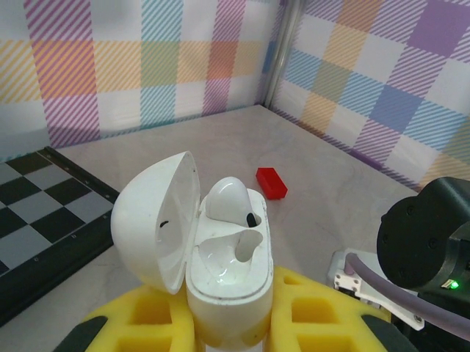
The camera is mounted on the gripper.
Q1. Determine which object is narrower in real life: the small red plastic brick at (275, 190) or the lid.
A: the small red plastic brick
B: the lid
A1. B

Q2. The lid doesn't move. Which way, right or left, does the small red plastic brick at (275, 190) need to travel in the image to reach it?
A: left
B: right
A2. A

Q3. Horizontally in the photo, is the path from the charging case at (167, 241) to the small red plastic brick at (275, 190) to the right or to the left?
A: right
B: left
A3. A

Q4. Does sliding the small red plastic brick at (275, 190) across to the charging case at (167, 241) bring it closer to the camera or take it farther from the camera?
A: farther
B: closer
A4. B

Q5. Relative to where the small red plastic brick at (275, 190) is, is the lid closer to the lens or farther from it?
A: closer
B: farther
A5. A

